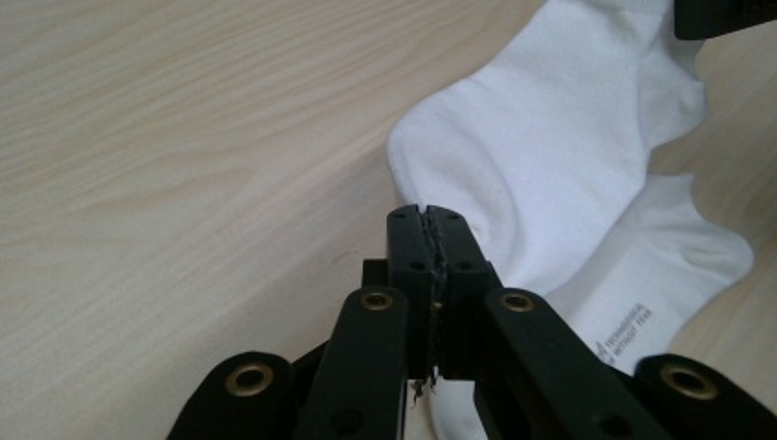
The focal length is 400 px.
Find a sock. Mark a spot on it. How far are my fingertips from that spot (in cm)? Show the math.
Where the fingertips would meet: at (422, 246), depth: about 11.4 cm
Sock: at (519, 151), depth: about 14.5 cm
Ahead = object depth - fingertip depth = 14.5 - 11.4 = 3.1 cm
Right of the fingertips: about 3.8 cm
Down from the fingertips: about -3.3 cm
Total distance = sqrt(ahead^2 + right^2 + down^2) = sqrt(3.1^2 + 3.8^2 + (-3.3)^2) = 5.9 cm
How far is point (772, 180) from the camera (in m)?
0.243
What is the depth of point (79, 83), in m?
0.192
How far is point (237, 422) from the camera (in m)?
0.051
